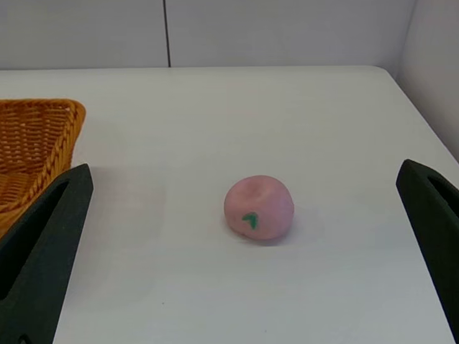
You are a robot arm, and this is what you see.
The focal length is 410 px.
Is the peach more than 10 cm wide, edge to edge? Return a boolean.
false
